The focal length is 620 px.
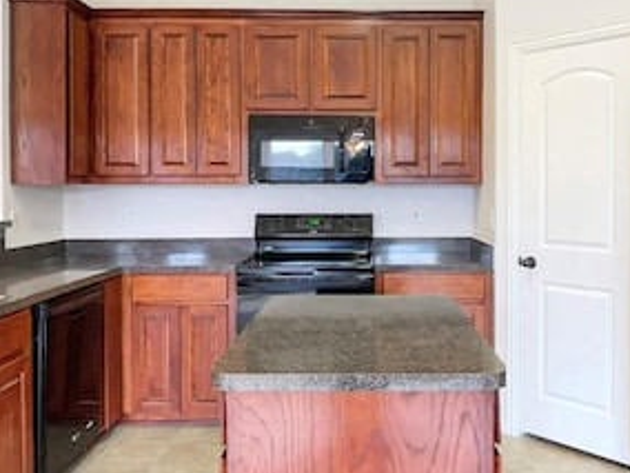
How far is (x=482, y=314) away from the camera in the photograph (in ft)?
11.0

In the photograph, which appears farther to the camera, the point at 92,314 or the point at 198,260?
the point at 198,260

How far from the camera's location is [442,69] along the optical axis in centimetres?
351

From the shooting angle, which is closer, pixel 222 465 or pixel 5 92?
pixel 222 465

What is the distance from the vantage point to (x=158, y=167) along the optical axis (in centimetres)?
370

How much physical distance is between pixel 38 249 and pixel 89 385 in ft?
3.04

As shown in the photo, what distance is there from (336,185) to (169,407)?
1.54 metres

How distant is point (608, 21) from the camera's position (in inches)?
108

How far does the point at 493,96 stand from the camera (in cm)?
318

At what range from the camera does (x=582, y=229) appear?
293 cm

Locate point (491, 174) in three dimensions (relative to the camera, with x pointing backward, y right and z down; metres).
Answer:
(-3.29, 0.98, -0.35)

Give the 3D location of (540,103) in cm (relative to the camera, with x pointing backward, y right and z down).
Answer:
(-302, 116, -69)

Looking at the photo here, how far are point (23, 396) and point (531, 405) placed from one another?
2.35 meters

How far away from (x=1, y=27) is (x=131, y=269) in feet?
4.65

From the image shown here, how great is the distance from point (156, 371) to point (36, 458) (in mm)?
886

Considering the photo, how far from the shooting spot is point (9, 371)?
2503 mm

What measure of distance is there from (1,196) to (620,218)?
121 inches

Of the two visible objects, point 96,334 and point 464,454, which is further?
point 96,334

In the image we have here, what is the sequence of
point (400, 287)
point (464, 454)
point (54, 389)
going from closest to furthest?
point (464, 454)
point (54, 389)
point (400, 287)

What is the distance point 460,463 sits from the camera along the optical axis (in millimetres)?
1495

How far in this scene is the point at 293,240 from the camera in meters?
3.85

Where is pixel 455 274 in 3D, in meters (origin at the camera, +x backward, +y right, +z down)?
(-3.35, 0.78, 0.19)

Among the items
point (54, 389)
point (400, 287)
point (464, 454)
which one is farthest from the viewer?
point (400, 287)
